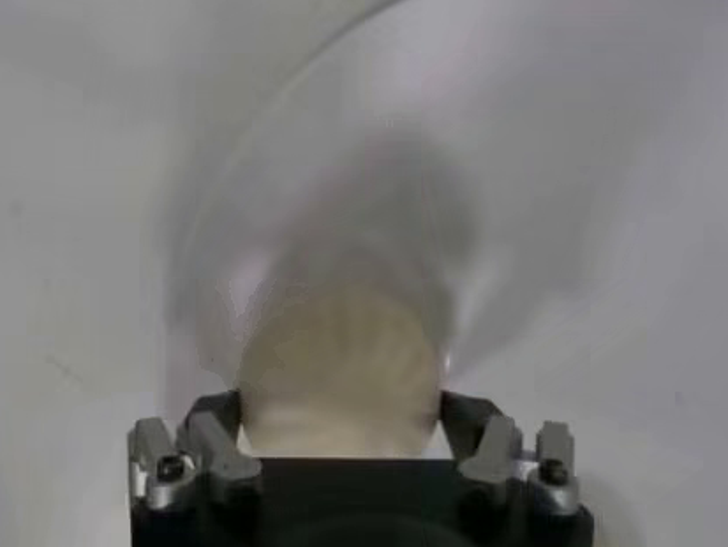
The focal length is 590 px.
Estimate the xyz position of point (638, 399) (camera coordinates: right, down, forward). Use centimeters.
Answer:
(11.4, 5.3, 25.4)

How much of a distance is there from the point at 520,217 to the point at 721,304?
0.090 metres

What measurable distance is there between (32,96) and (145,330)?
109 mm

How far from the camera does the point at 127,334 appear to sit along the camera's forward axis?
24.3cm

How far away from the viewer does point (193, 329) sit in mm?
228

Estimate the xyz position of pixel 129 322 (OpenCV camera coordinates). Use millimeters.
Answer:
(-101, 21, 243)

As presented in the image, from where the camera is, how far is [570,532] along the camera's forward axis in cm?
14.8

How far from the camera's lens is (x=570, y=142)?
24.1 cm

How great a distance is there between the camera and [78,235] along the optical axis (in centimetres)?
23.8

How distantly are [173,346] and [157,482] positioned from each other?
0.091m

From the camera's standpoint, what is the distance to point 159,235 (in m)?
0.241

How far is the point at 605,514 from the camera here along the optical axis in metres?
0.258

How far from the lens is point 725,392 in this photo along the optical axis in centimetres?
25.5

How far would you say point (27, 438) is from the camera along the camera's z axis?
24.4 cm

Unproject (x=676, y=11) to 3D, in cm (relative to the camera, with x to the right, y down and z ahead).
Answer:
(11.5, -9.7, 22.4)

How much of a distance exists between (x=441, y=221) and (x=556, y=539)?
131 millimetres

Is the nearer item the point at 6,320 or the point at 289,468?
the point at 289,468

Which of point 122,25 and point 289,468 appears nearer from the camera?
point 289,468

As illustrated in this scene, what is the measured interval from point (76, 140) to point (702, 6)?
0.813ft

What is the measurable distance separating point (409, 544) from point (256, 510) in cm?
3.8

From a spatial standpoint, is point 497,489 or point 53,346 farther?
point 53,346

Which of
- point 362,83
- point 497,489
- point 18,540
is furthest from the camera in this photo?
point 18,540

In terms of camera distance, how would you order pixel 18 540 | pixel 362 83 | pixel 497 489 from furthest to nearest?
pixel 18 540, pixel 362 83, pixel 497 489
